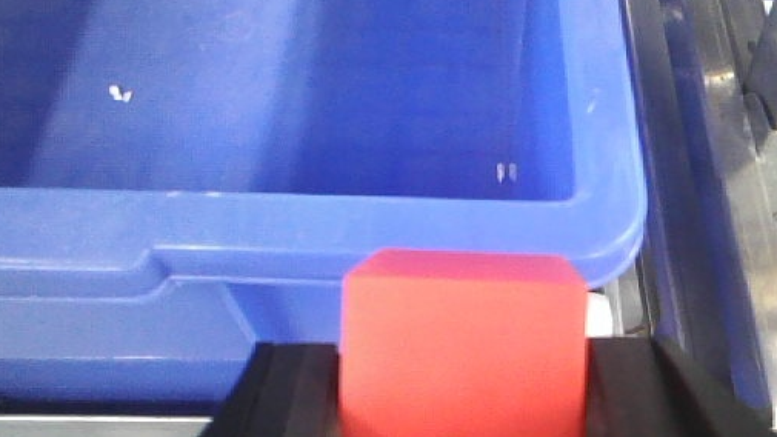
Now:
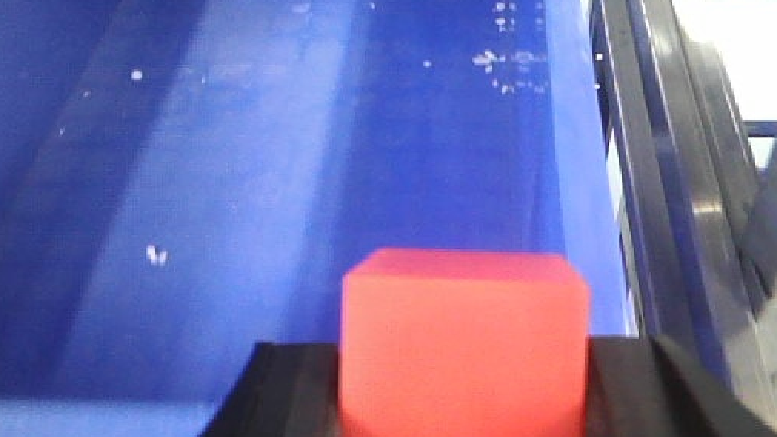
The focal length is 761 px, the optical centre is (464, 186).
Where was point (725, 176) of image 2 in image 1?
[731, 12]
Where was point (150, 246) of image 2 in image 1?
[113, 86]
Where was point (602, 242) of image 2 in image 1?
[602, 25]
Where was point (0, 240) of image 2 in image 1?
out of view
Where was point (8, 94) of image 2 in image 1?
out of view
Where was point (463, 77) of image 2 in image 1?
out of view
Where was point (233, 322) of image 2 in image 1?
[204, 162]
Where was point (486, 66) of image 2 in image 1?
out of view
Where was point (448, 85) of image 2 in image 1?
out of view
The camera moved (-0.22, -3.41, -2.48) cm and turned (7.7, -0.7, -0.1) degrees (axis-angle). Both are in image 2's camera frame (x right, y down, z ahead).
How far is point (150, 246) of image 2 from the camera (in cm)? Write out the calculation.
Same point in image 1: (113, 86)
Lens distortion: small
Without the rotation = (113, 86) rotated by (-7.7, 0.7, 0.1) degrees = (127, 189)
Parallax in y = 189 - 246 = -57 px
Pixels from centre = 189 - 186 = 3 px
Depth = (focal length * move down - pixels from centre * move ahead) / parallax = (761 * (-3.41) - 3 * (-2.48)) / (-57) = (-2595.01 - (-7.44)) / (-57) = -2587.57 / (-57) = 45.4 cm
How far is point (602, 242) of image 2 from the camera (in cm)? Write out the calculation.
Same point in image 1: (602, 25)
Lens distortion: small
Without the rotation = (602, 25) rotated by (-7.7, 0.7, 0.1) degrees = (609, 130)
Parallax in y = 130 - 242 = -112 px
Pixels from centre = 130 - 186 = -56 px
Depth = (focal length * move down - pixels from centre * move ahead) / parallax = (761 * (-3.41) - (-56) * (-2.48)) / (-112) = (-2595.01 - 138.88) / (-112) = -2733.89 / (-112) = 24.4 cm
